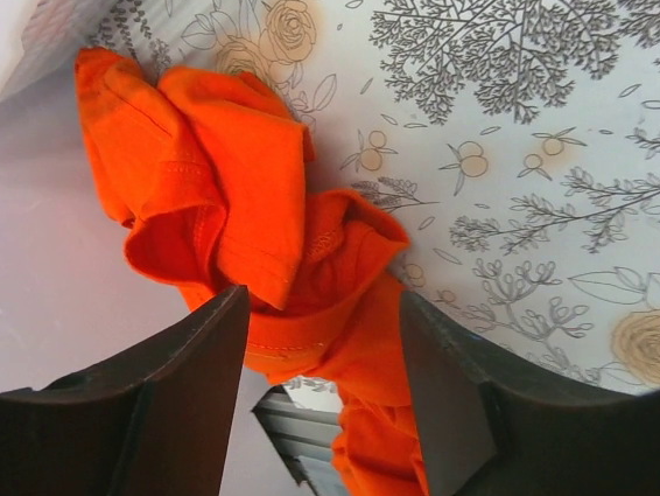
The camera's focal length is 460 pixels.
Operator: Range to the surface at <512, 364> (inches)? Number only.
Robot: 3.3
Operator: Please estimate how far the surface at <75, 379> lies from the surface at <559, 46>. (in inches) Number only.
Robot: 6.4
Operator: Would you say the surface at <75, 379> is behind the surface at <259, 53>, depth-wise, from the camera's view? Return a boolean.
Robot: false
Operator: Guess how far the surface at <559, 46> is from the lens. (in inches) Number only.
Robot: 5.8
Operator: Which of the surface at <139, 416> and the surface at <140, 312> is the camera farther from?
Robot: surface at <140, 312>
